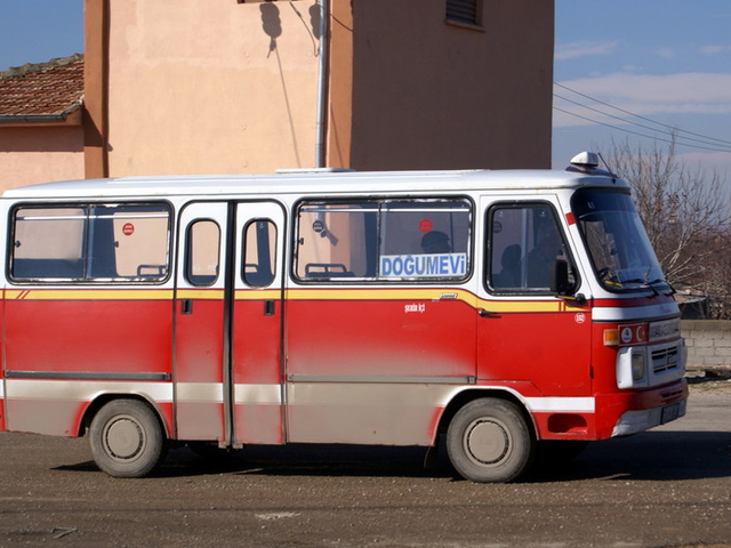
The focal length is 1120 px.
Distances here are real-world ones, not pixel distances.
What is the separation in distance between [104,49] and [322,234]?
32.6ft

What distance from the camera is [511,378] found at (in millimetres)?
9306

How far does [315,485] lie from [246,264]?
205 centimetres

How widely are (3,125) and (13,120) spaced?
294 millimetres

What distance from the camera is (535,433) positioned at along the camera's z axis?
9.36 meters

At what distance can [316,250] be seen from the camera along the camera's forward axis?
9.93 m

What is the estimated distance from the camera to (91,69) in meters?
18.5

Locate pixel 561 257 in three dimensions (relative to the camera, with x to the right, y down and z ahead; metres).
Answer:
(1.61, -0.14, 9.20)

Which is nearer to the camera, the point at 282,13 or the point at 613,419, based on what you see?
the point at 613,419

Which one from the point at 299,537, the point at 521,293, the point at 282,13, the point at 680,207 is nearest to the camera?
the point at 299,537

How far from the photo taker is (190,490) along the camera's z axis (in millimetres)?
9829

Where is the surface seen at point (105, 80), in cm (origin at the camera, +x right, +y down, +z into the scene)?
(-421, -314, 1856)

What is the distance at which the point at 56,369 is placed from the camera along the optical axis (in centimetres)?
1057

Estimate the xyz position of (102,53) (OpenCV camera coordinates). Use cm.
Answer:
(-425, -357, 1847)

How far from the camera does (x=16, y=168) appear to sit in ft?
63.0

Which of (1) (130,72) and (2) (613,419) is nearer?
(2) (613,419)

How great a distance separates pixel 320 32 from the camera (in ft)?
56.5

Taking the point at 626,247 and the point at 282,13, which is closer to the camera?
the point at 626,247

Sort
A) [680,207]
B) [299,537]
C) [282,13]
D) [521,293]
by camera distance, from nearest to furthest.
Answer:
1. [299,537]
2. [521,293]
3. [282,13]
4. [680,207]

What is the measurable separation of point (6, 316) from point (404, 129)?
338 inches

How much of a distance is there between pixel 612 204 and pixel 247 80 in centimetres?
931

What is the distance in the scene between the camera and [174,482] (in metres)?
10.3

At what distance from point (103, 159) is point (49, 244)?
810cm
